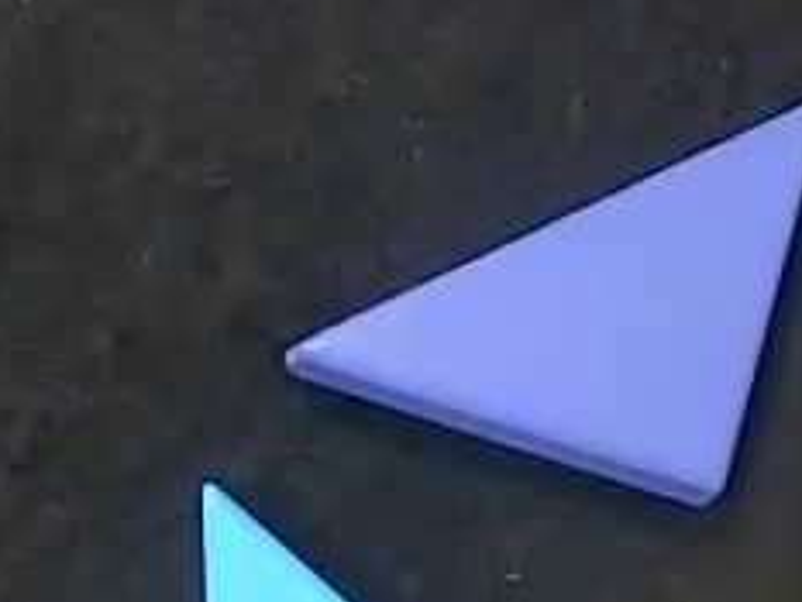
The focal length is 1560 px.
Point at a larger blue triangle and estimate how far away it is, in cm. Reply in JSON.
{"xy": [590, 345], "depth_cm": 16.5}
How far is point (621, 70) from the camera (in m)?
0.180
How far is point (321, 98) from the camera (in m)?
0.177
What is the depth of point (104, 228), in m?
0.171
